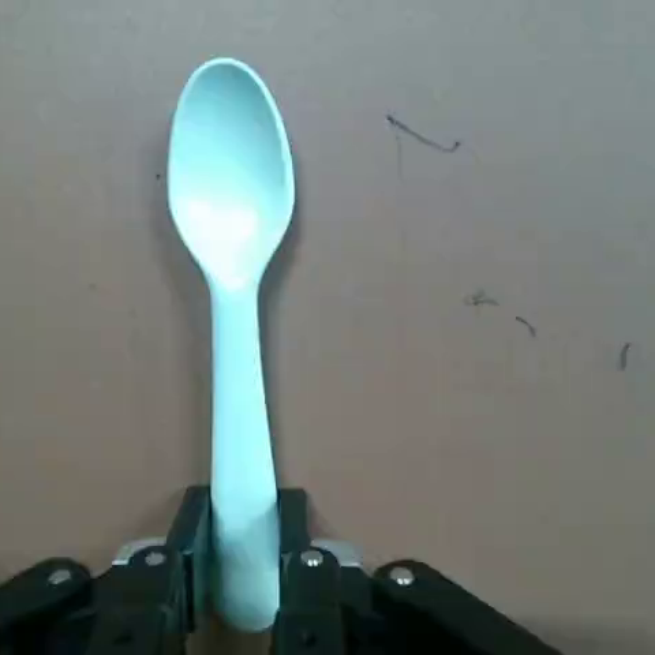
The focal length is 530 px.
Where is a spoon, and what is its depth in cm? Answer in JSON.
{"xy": [231, 169], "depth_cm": 14.1}
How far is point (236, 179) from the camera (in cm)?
14.1
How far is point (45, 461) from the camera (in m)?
0.160
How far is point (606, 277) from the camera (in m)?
0.142
